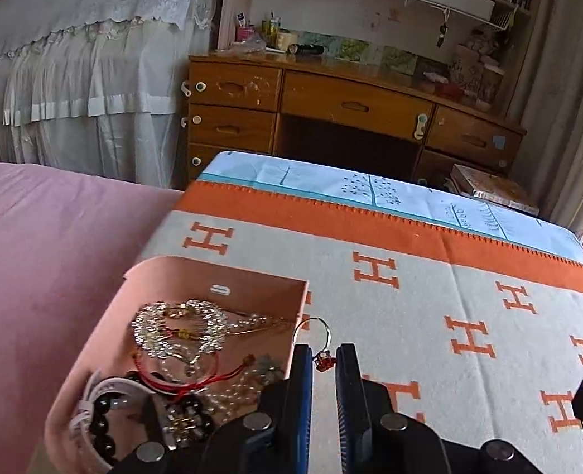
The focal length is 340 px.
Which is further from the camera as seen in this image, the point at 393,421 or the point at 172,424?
the point at 172,424

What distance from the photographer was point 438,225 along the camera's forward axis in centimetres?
42.2

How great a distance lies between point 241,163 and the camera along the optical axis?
1.644 feet

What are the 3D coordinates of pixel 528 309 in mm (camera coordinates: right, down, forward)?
(265, 76, 312)

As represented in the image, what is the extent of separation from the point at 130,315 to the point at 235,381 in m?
0.093

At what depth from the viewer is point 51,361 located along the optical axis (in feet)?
1.089

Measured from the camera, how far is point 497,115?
1000 millimetres

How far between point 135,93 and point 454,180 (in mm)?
1084

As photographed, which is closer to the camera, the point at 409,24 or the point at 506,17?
the point at 506,17

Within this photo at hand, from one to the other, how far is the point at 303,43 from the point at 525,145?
1.038m

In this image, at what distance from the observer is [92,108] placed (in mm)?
1065

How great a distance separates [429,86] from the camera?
1.171 metres

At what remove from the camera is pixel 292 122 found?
1.224 metres

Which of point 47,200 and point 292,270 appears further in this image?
point 47,200

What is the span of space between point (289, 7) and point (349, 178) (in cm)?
127.1

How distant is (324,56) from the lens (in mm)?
1375

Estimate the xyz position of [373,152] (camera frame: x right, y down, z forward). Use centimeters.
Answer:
(31.3, -33.3, 128.1)

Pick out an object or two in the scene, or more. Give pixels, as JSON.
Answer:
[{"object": "hoop earring", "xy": [316, 329]}]
